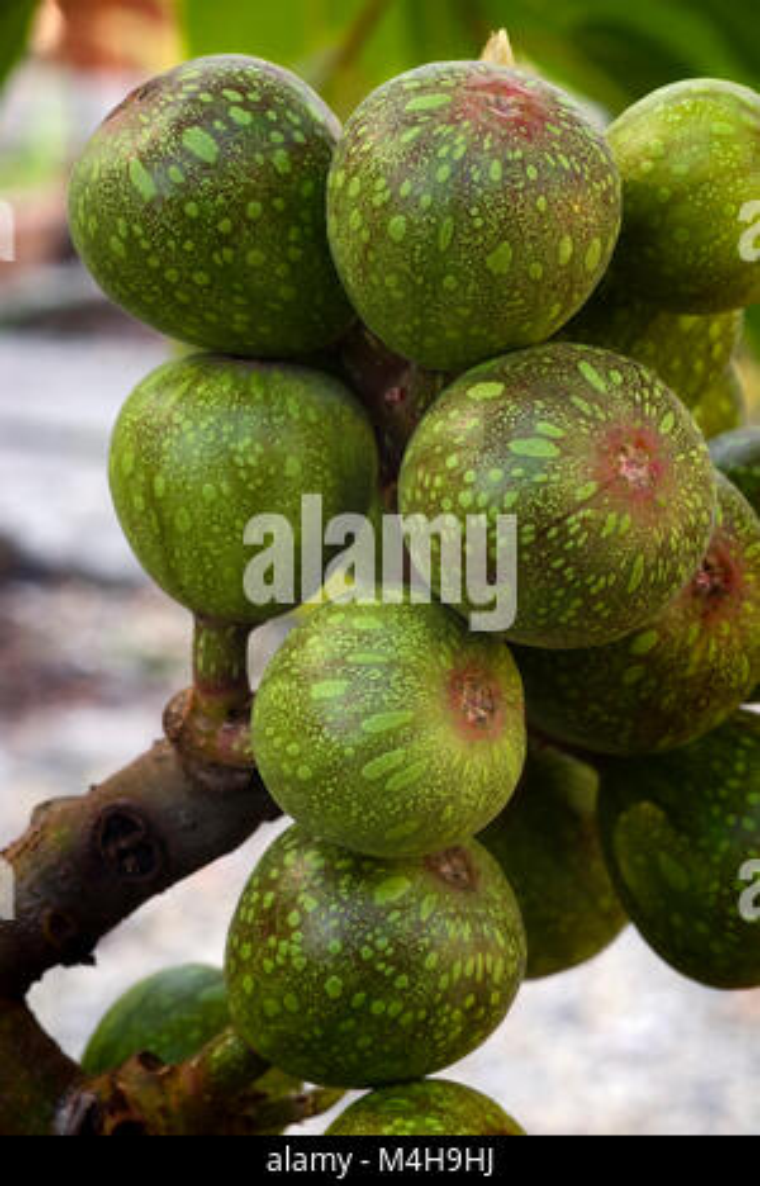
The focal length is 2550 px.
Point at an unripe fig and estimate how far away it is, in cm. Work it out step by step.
Position in the image: (568, 487)
Opposite edges: (459, 378), (677, 591)
Apparent span = √((677 − 459)² + (591 − 378)²) = 305 px
Real span ≈ 3.7 cm
Depth = focal length × real span / apparent span = 2550 × 3.7 / 305 = 30.9 cm
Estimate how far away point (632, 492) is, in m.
0.308
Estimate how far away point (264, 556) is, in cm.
33.1
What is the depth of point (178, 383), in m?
0.338
